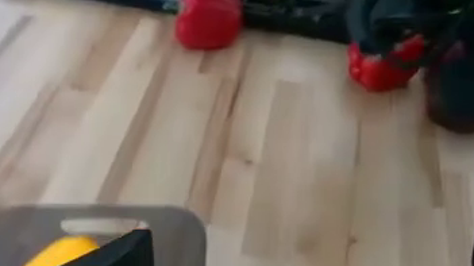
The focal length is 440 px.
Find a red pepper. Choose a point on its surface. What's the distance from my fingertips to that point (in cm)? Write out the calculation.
Where the fingertips would meet: pixel (317, 248), depth ≈ 11.0 cm
Red pepper: pixel (211, 7), depth ≈ 47.4 cm
Forward = object depth - fingertip depth = 47.4 - 11.0 = 36.4 cm
Right of the fingertips ≈ -8.1 cm
Down from the fingertips ≈ -19.8 cm
Total distance = sqrt(forward^2 + right^2 + down^2) = sqrt(36.4^2 + (-8.1)^2 + (-19.8)^2) = 42.2 cm
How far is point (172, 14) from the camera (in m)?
0.541
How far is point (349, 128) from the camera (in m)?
0.459
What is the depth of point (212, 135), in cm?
43.3
